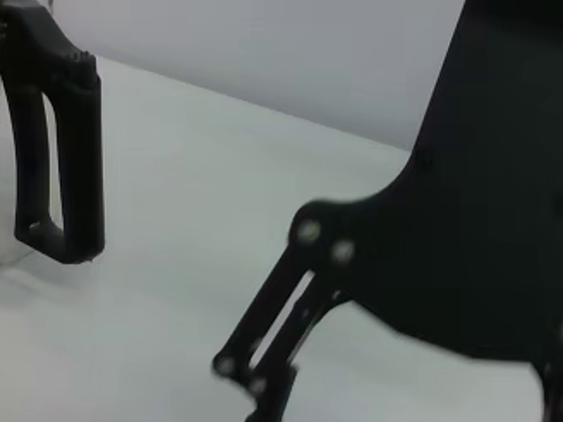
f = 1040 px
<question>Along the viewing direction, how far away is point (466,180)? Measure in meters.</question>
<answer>It's about 0.264 meters away.</answer>
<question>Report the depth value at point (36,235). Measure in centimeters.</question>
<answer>Somewhere near 45.9 centimeters.</answer>
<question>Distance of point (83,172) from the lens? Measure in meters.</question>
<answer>About 0.443 meters from the camera.</answer>
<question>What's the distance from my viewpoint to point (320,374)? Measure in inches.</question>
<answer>Roughly 18.2 inches.</answer>
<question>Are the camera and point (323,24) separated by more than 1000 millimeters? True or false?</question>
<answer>False.</answer>
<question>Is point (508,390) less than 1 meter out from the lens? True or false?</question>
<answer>True.</answer>
